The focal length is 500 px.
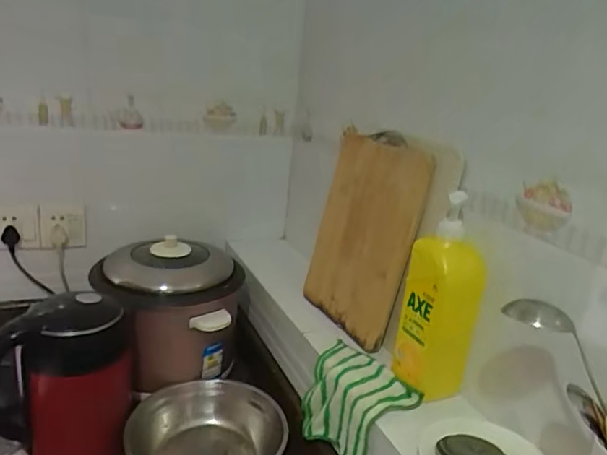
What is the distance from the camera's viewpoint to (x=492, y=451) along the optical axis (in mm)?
558

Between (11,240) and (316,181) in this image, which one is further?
(316,181)

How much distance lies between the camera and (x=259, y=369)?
92.1 centimetres

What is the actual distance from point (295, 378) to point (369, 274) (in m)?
0.36

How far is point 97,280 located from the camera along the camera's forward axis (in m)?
0.85

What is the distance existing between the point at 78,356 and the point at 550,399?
0.62m

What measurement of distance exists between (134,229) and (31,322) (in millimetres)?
511

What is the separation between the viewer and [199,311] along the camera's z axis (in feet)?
2.74

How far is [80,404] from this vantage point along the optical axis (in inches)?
32.79

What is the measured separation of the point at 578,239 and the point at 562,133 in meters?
0.12

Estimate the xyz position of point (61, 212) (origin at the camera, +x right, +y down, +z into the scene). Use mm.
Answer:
(-486, -30, 995)

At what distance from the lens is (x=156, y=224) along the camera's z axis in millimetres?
1193

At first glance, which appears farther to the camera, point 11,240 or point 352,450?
point 11,240

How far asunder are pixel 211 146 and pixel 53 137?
313mm

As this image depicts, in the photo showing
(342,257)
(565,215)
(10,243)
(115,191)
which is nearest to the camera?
(565,215)

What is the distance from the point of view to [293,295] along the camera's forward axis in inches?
51.15

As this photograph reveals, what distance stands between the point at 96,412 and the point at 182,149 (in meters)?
0.55

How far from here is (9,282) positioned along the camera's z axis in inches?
39.17

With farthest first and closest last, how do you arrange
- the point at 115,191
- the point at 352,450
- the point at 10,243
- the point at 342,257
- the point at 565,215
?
the point at 115,191 → the point at 10,243 → the point at 342,257 → the point at 352,450 → the point at 565,215

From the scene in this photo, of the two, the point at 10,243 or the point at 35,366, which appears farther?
the point at 10,243

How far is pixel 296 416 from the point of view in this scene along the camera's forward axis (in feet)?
2.64

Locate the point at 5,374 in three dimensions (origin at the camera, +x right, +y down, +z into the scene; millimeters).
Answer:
(-544, 268, 904)

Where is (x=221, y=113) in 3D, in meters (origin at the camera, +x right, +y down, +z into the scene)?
(-0.176, -0.244, 1.060)
